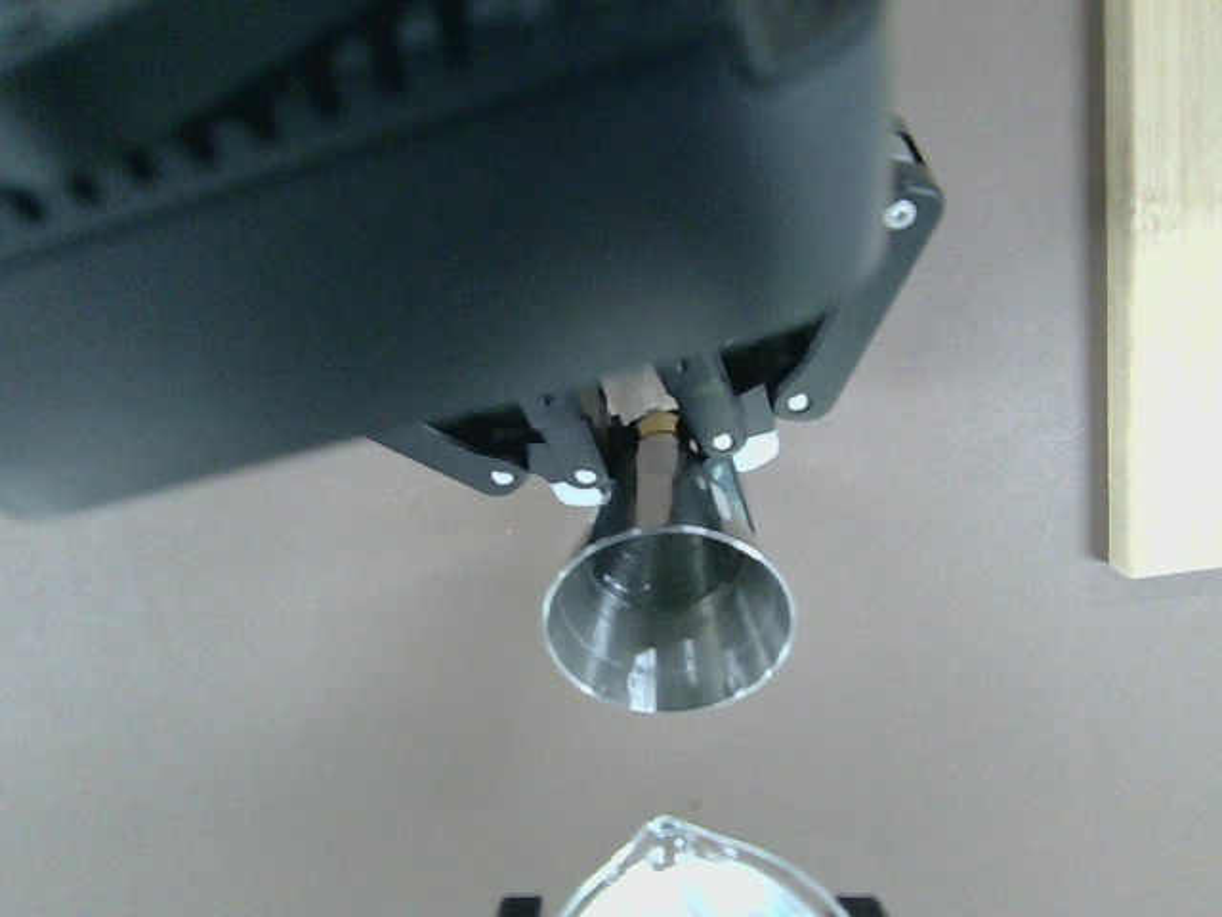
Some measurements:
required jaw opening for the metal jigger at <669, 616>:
1.7 inches
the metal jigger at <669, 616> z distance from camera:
7.5 inches
